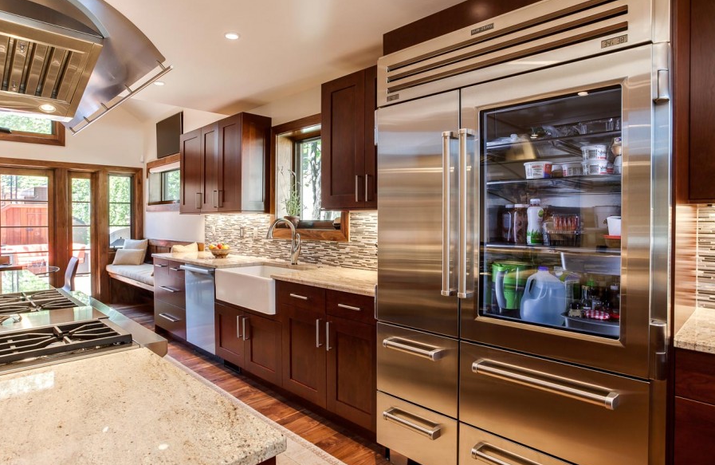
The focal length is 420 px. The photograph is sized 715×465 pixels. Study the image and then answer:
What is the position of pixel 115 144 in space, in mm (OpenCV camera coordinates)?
(-3768, -1362, 6555)

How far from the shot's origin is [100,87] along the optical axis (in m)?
1.66

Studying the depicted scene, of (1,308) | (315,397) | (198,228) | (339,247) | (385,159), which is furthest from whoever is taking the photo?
(198,228)

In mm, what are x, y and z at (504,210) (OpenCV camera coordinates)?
(663, -101, 1931)

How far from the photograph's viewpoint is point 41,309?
1.70 metres

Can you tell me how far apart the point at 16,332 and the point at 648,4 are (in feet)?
7.59

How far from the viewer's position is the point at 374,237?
128 inches

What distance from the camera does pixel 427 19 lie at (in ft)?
6.89

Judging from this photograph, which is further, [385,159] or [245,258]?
[245,258]

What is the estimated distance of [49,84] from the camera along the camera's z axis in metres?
1.57

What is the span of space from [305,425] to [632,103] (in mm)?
2420

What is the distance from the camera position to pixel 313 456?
231 cm

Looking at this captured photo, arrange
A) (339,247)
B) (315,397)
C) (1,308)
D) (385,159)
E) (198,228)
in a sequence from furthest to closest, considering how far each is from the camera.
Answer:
(198,228)
(339,247)
(315,397)
(385,159)
(1,308)

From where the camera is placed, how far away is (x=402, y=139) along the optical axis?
84.7 inches

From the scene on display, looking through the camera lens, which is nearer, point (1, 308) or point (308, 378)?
point (1, 308)

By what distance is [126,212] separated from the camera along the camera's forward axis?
269 inches

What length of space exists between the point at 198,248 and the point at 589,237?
15.5 ft

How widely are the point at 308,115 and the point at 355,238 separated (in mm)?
1199

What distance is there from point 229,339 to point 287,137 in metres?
1.93

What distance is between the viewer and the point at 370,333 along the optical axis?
2388 mm

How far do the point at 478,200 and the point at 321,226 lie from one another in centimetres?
206

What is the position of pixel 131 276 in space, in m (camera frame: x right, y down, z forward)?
(-3.02, 0.59, 5.63)
